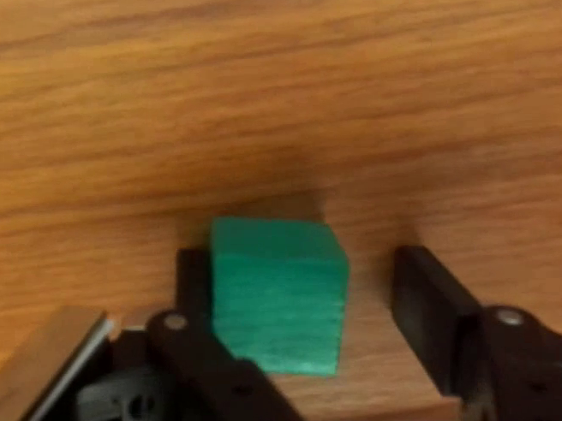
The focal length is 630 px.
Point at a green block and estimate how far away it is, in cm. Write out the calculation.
Pixel: (277, 257)
Endpoints: (213, 293), (345, 299)
Size in the image = √((345 - 213)² + (299 - 293)²) = 132 px
Physical size ≈ 3.0 cm
Depth = focal length × physical size / size in the image = 630 × 3.0 / 132 = 14.3 cm
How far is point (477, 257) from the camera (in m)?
0.164
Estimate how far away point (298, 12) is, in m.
0.147
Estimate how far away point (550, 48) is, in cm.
14.8
